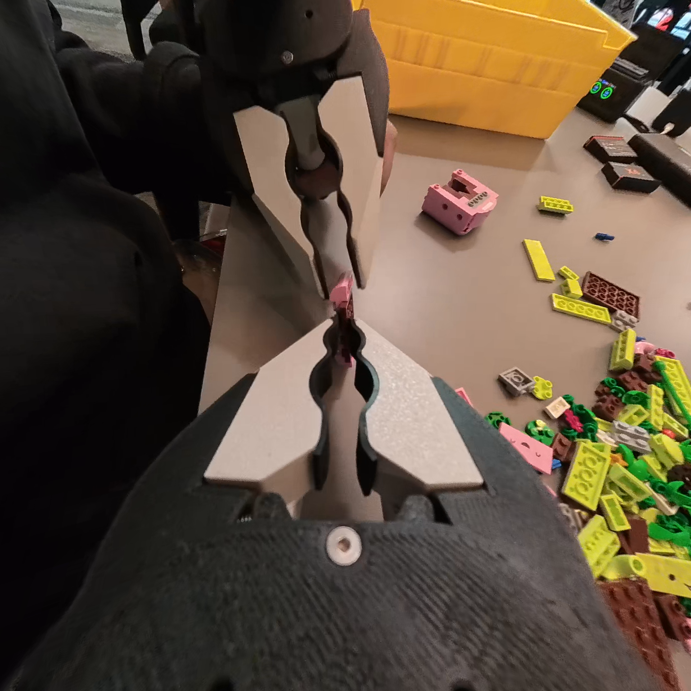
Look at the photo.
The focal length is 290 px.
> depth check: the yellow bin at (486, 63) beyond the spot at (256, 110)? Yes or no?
Yes
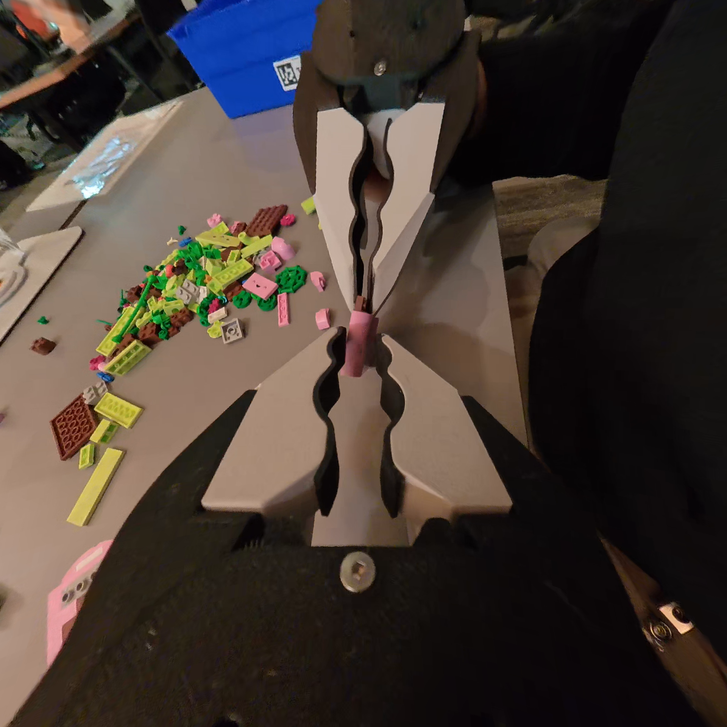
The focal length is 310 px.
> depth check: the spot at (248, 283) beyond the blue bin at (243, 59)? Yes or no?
No
